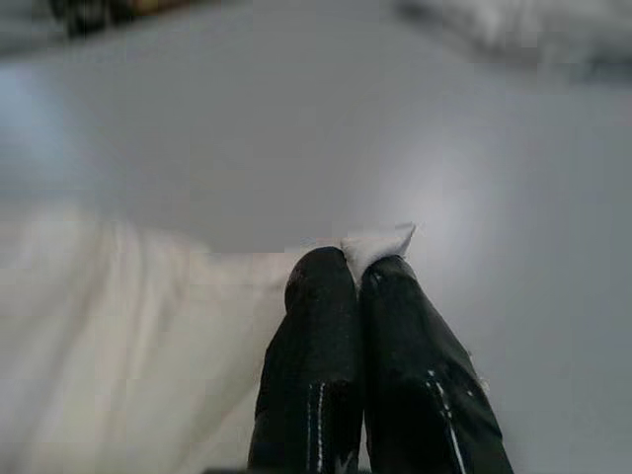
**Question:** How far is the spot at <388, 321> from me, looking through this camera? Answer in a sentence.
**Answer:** The camera is 2.6 in from the spot at <388, 321>.

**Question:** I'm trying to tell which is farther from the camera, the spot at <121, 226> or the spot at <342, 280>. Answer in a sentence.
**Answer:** The spot at <121, 226> is more distant.

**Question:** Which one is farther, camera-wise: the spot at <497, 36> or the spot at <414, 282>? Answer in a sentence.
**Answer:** I think the spot at <497, 36>.

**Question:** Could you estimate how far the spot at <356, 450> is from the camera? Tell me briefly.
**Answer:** 2.5 in.

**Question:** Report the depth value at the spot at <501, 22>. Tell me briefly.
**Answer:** 16.5 in.

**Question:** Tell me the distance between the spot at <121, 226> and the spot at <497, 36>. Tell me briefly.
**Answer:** Best guess: 15.8 in.

